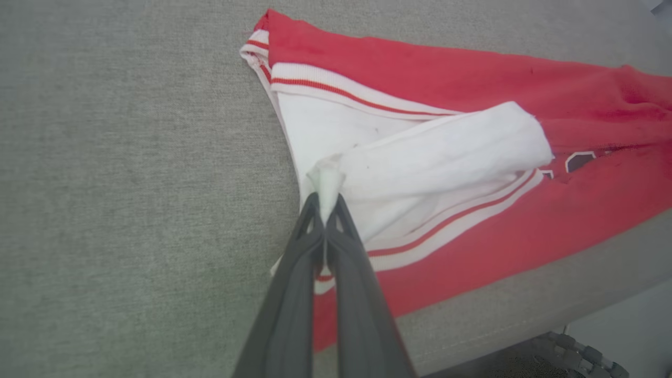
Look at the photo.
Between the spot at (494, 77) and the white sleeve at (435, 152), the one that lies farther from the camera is the spot at (494, 77).
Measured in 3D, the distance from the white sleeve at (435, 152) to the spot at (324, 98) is 7.1 cm.
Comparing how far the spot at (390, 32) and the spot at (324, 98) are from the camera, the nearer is the spot at (324, 98).
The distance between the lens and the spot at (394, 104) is 16.8 cm.
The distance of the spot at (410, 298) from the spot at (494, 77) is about 17.2 cm.
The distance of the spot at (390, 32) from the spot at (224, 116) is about 14.1 cm.
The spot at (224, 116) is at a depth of 14.9 cm.
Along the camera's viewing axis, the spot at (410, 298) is 14.3 cm out.
